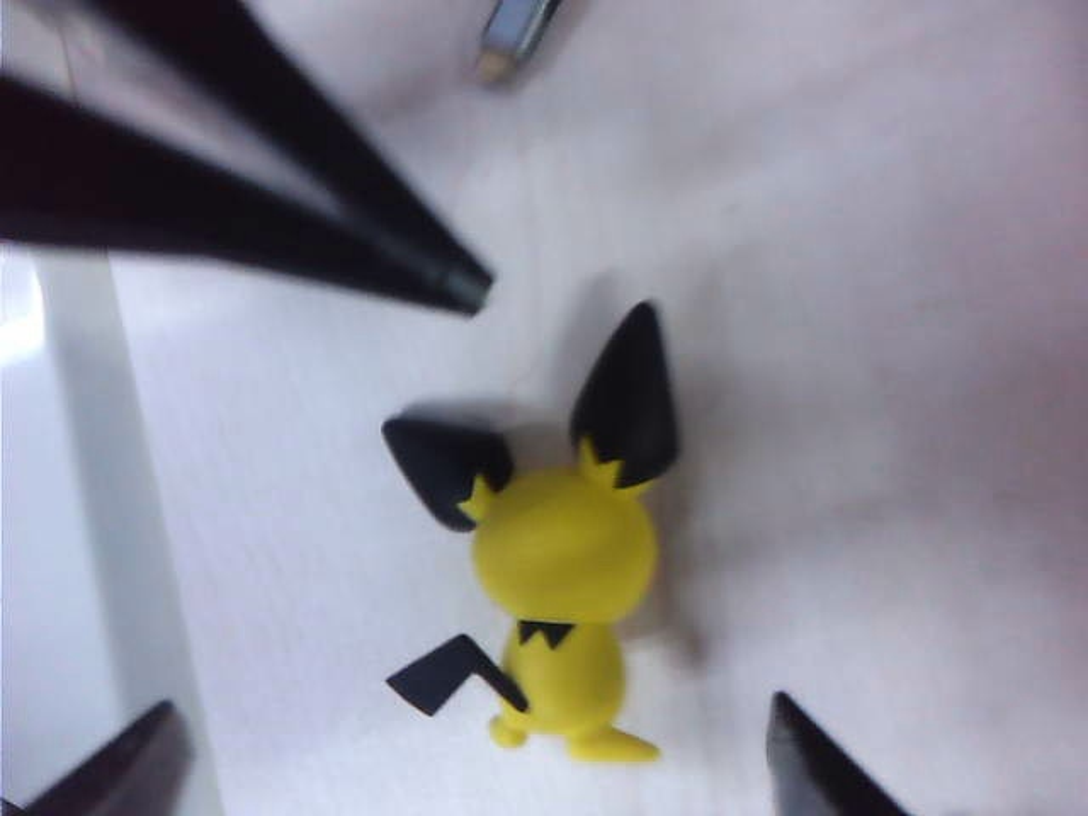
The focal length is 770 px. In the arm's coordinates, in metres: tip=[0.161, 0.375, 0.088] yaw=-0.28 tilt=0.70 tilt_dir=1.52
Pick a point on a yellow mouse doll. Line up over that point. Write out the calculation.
Yellow mouse doll: pixel (565, 543)
Where the gripper would land: (532, 662)
Gap right in the image ~ 0.006 m
Gap up in the image ~ 0.018 m
Image right, in the arm's axes = (cos(yaw), sin(yaw)) = (cos(-0.28), sin(-0.28)) = (0.961, -0.276)
Image up, in the arm's axes = (-sin(yaw), cos(yaw)) = (0.276, 0.961)
Move = gap right * image right + gap up * image up = 0.006 * (0.961, -0.276) + 0.018 * (0.276, 0.961) = (0.011, 0.016) m
Goal = tip + move = (0.161, 0.375) + (0.011, 0.016) = (0.172, 0.391) m
Length of the move = sqrt(0.011**2 + 0.016**2) = 0.019 m
Lined up before moving (within 0.02 m)? 0.019 < 0.02, so yes
